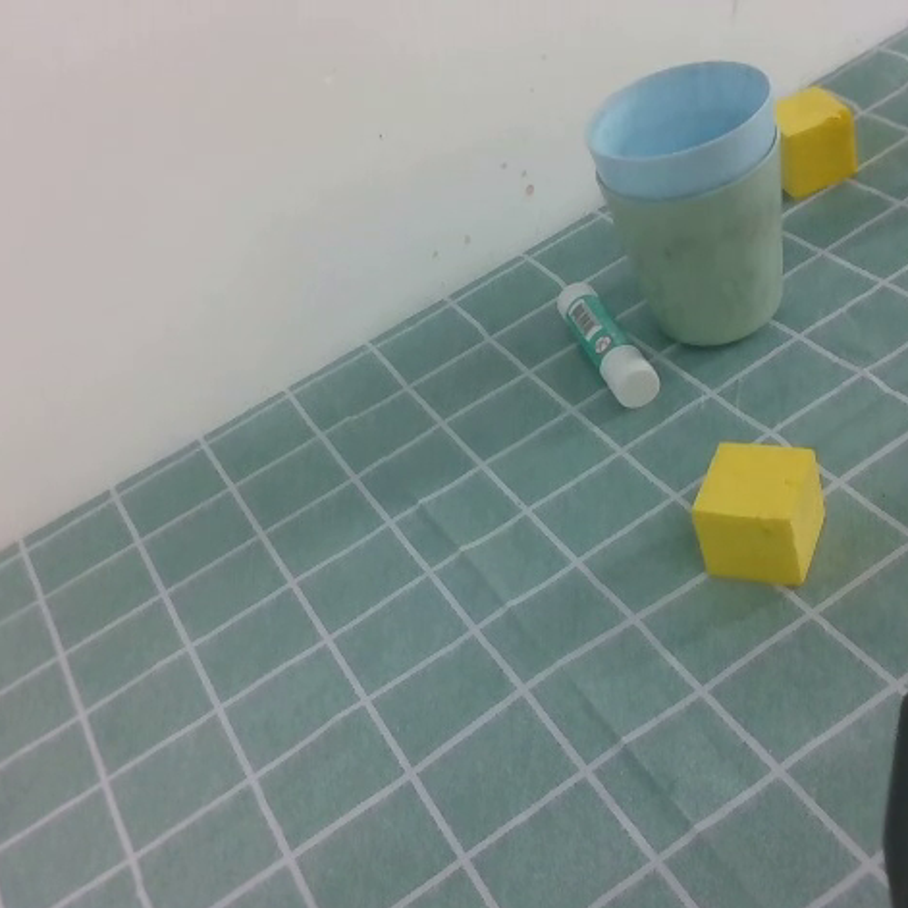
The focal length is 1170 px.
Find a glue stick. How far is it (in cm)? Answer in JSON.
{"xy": [608, 346], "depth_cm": 51.6}
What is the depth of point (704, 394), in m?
0.504
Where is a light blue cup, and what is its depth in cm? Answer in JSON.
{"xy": [681, 128], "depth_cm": 49.9}
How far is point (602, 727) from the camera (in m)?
0.394
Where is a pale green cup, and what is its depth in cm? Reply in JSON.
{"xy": [698, 261], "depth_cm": 48.5}
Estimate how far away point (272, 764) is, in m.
0.422
